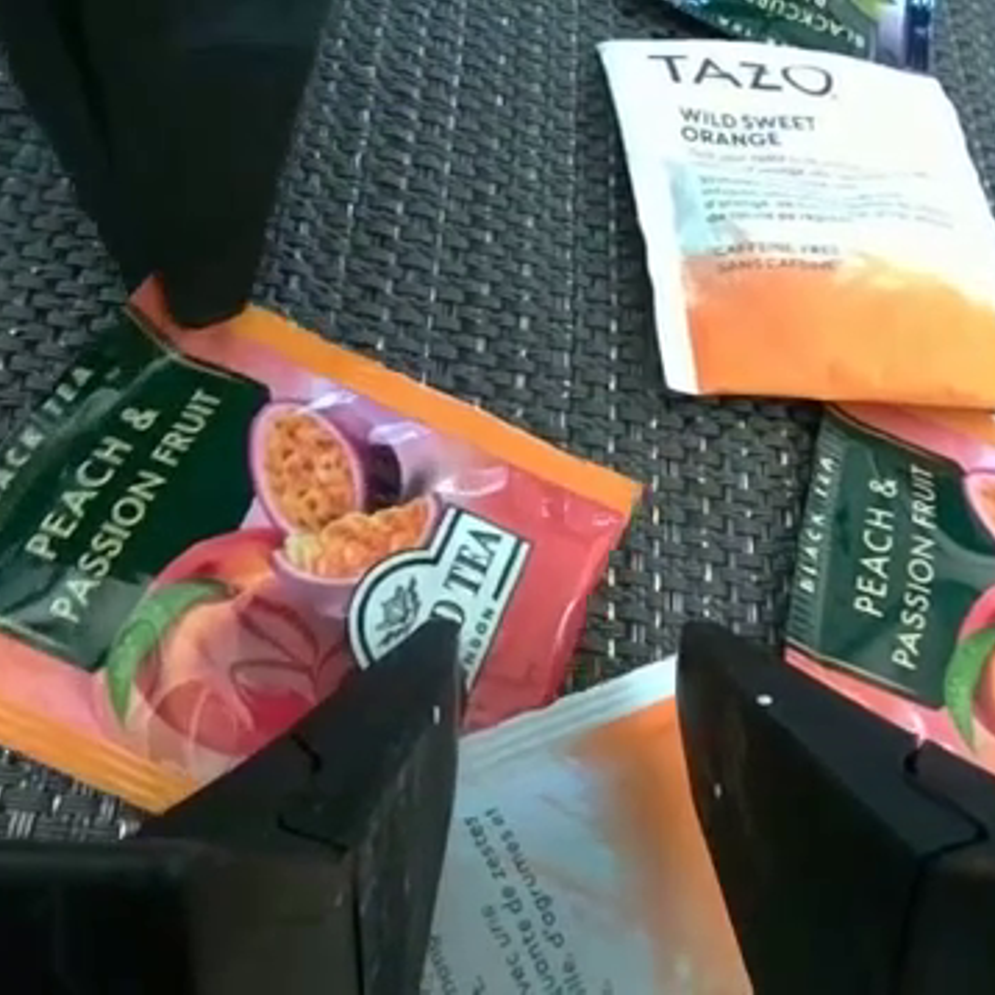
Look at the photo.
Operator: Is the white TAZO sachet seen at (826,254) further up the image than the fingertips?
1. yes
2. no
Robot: 1.
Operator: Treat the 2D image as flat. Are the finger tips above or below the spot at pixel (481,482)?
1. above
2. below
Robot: 2.
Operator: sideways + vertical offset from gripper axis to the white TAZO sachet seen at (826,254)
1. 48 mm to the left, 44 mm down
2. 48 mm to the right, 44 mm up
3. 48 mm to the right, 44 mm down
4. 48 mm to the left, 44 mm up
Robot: 2.
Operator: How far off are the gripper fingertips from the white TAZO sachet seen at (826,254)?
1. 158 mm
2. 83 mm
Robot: 2.
